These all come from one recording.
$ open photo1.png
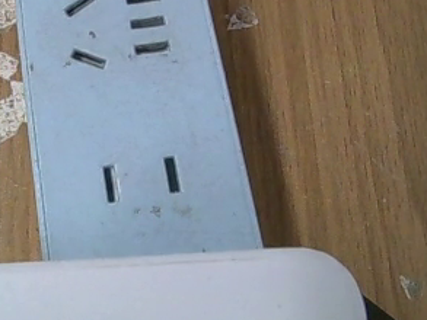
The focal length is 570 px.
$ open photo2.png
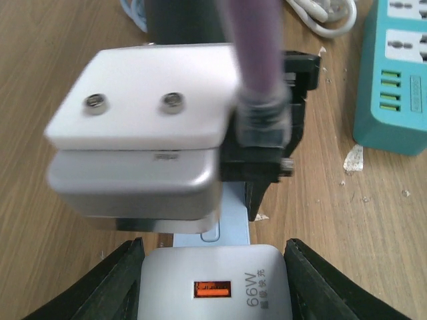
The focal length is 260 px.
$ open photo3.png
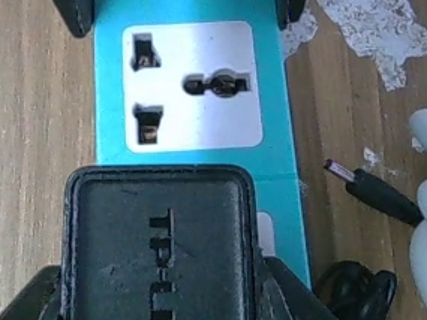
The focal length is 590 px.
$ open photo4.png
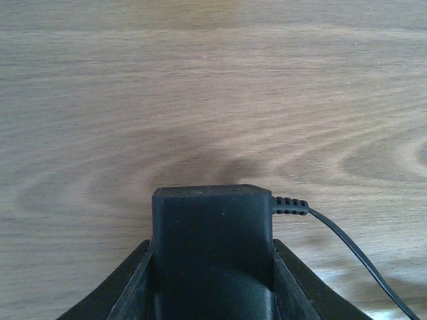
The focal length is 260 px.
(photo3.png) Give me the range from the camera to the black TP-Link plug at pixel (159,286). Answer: 0.077 meters
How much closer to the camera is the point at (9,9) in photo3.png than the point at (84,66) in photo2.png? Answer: 0.093 meters
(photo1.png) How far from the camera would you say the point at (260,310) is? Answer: 0.065 meters
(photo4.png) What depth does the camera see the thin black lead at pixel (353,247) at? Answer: 0.108 meters
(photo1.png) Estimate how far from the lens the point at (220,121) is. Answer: 0.123 meters
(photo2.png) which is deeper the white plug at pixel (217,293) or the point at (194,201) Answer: The white plug at pixel (217,293)
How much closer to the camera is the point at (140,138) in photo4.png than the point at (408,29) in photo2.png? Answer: 0.108 meters
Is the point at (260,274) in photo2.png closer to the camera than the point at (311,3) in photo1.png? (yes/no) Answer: Yes
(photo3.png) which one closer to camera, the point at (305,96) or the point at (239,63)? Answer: The point at (239,63)
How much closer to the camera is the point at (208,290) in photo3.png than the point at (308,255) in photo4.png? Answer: 0.027 meters
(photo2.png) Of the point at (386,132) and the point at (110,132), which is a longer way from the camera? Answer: The point at (386,132)
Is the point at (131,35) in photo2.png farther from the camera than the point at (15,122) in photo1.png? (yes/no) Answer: Yes
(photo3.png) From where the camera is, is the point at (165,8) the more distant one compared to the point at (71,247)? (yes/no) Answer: Yes
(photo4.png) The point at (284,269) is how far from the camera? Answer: 0.069 meters
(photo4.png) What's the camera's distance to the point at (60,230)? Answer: 0.094 meters
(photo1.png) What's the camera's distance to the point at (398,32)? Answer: 0.166 meters
